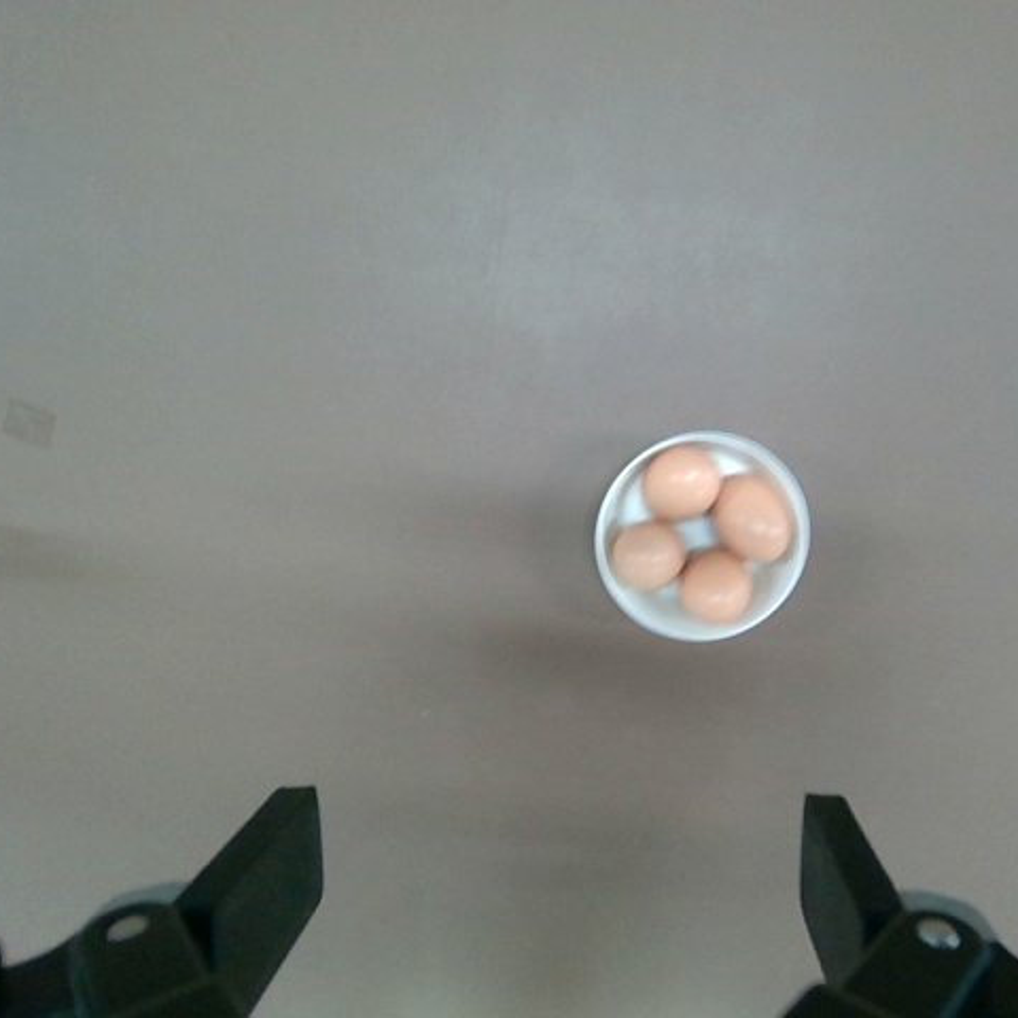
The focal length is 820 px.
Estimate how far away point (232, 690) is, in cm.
53.4
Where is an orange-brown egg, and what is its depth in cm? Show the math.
Pixel: (751, 514)
Opposite edges: (753, 476), (753, 558)
Size in the image = 558 - 476 = 82 px
Physical size ≈ 4.8 cm
Distance = focal length * physical size / size in the image = 820 * 4.8 / 82 = 48.0 cm
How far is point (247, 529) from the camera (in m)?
0.516
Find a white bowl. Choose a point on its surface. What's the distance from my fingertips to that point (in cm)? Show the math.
Where the fingertips would meet: pixel (568, 811), depth ≈ 16.4 cm
White bowl: pixel (656, 609), depth ≈ 48.3 cm
Forward = object depth - fingertip depth = 48.3 - 16.4 = 31.9 cm
Right of the fingertips ≈ 3.1 cm
Down from the fingertips ≈ -0.3 cm
Total distance = sqrt(forward^2 + right^2 + down^2) = sqrt(31.9^2 + 3.1^2 + (-0.3)^2) = 32.1 cm
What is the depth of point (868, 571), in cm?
51.9
